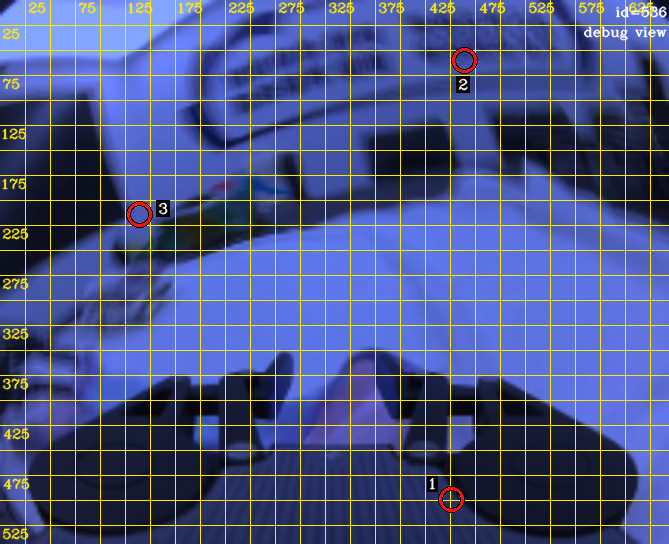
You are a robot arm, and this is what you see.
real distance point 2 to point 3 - 2.95 m
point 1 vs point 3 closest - point 1
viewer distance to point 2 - 1.77 m
